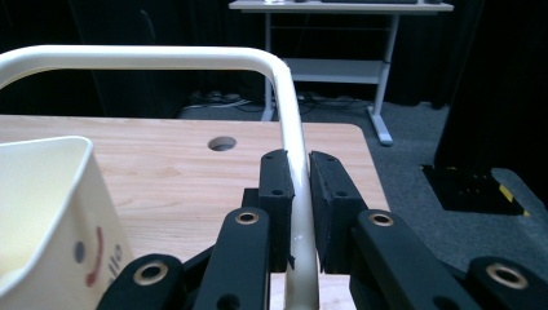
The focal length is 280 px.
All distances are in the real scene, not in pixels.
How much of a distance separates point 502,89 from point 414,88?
1.039m

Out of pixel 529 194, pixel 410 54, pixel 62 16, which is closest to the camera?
pixel 62 16

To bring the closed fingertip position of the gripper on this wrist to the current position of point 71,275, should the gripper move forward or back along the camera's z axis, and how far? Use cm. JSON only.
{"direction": "forward", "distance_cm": 5.7}

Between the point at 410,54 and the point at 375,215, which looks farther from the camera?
the point at 410,54

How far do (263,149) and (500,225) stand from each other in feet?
4.032

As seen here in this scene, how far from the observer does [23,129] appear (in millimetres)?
544

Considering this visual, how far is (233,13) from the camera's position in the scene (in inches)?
74.73

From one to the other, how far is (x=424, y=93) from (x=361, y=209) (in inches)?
90.67

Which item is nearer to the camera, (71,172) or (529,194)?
(71,172)

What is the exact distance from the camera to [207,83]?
225.0 centimetres

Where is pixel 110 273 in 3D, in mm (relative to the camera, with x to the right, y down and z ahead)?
(-130, 95, 223)

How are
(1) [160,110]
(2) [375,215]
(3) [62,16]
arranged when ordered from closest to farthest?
(2) [375,215] → (3) [62,16] → (1) [160,110]

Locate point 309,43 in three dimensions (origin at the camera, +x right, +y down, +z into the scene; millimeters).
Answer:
(250, -773, 1938)

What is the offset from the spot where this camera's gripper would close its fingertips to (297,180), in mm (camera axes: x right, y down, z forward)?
(0, 2, -16)

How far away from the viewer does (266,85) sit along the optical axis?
1.887m

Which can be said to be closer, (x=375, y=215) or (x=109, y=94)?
(x=375, y=215)

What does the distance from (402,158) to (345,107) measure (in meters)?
0.652

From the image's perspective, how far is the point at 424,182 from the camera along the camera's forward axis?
1.390m

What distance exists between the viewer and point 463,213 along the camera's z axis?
1220 millimetres

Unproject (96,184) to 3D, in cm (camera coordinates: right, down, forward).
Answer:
(-13.7, 2.3, 21.5)

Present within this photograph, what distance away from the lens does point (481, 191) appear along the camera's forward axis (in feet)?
4.311

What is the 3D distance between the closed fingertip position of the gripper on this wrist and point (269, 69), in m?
0.073

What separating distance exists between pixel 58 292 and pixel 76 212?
0.158 ft

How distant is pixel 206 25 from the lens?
2005 millimetres

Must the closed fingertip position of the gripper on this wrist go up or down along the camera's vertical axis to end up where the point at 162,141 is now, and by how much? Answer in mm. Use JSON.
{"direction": "up", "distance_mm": 31}

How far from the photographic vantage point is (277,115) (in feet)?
6.385

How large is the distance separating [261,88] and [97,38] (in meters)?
1.068
